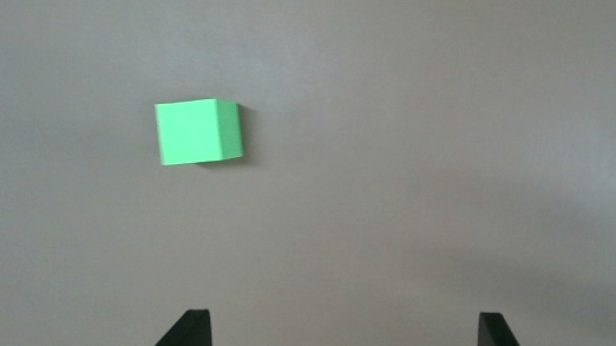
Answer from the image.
Depth reading at the green cube, in cm? Answer in a sentence.
I'd estimate 44.5 cm.
Quick one: is the green cube under 3 cm wide? Reply YES or NO.
NO
